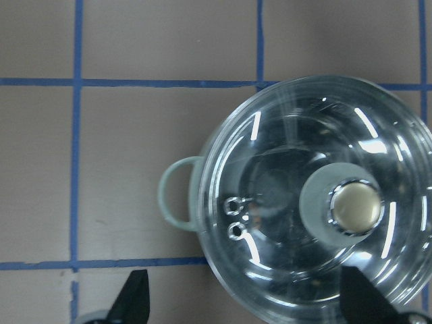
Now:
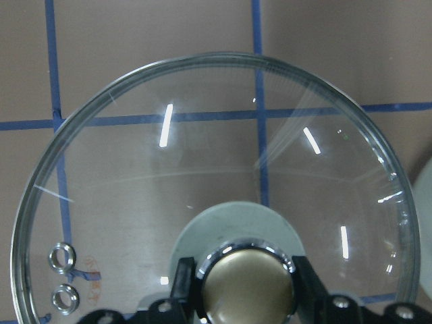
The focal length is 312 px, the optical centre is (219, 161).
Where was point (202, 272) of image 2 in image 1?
moved
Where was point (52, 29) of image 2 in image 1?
out of view
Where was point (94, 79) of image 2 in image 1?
out of view
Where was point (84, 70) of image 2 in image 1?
out of view
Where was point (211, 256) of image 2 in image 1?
moved
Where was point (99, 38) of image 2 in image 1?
out of view
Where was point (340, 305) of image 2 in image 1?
on the gripper
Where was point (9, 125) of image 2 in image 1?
out of view
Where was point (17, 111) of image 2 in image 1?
out of view
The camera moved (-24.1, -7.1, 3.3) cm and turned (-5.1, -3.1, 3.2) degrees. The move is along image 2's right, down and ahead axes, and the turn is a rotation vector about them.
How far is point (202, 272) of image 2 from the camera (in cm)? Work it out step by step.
In image 1: it moved, so can't triangulate
Estimated depth ≈ 13.7 cm
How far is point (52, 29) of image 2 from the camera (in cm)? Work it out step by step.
In image 1: out of view, so can't triangulate
Estimated depth ≈ 35.9 cm
